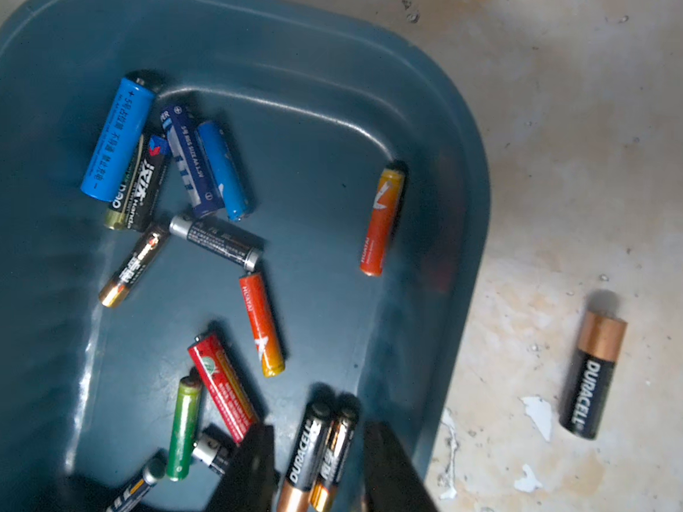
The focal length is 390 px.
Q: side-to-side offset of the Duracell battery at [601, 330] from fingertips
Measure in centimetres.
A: 11.7 cm right or so.
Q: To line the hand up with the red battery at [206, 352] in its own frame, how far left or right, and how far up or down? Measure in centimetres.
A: Move 4.6 cm left and 3.6 cm down.
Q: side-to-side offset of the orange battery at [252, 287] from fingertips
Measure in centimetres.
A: 2.6 cm left or so.
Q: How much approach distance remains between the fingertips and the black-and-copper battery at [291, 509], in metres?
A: 0.041 m in the pointing direction.
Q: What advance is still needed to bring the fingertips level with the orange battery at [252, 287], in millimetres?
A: Roughly 81 mm.
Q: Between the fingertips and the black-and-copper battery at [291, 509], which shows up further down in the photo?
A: In the photo, the black-and-copper battery at [291, 509] appears further down.
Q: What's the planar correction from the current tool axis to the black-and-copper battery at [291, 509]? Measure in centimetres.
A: It's 0.8 cm left and 9.6 cm down.
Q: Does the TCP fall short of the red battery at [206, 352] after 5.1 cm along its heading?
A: yes
